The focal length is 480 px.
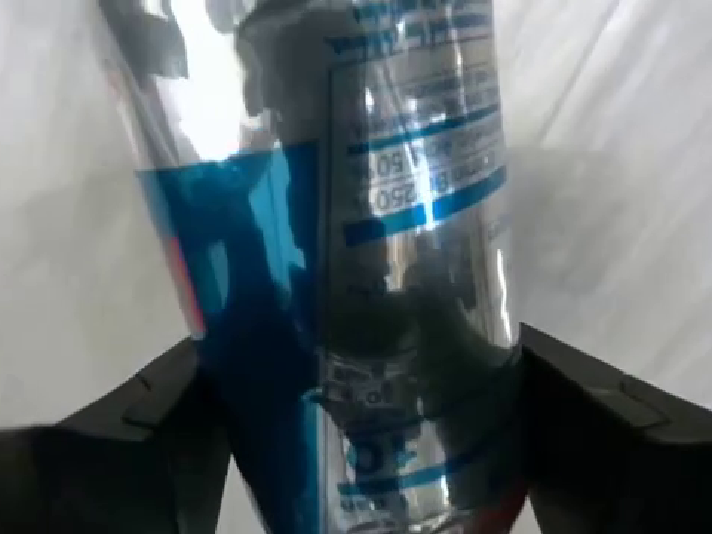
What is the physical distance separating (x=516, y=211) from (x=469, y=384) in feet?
0.16

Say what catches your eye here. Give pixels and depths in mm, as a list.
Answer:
- fallen blue-and-silver can [352,236]: 61 mm

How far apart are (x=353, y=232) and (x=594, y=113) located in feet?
0.21

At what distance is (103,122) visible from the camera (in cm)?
9.8

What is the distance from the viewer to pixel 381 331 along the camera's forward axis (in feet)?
0.21

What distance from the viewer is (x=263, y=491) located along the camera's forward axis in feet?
0.23

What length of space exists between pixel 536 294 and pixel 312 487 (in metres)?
0.07

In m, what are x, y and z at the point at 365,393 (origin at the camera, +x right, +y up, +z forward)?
(0.001, -0.017, 0.065)

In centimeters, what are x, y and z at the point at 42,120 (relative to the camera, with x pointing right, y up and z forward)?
(-6.8, 3.2, 9.8)

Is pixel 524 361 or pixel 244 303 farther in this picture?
pixel 524 361

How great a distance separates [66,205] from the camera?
0.10m

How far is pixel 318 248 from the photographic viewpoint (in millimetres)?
61

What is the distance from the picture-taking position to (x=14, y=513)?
3.5 centimetres

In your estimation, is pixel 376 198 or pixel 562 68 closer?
pixel 376 198

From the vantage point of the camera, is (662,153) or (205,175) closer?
(205,175)

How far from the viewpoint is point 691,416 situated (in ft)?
0.22

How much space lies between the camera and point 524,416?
8.4 cm

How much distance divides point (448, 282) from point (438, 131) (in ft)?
0.07
